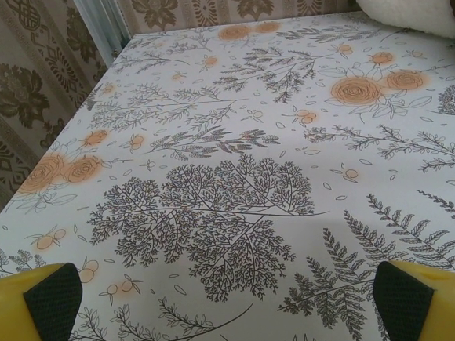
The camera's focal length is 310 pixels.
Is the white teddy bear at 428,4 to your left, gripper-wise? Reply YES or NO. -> NO
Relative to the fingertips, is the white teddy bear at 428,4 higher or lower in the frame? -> higher
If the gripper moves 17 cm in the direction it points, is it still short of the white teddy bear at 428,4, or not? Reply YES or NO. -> YES
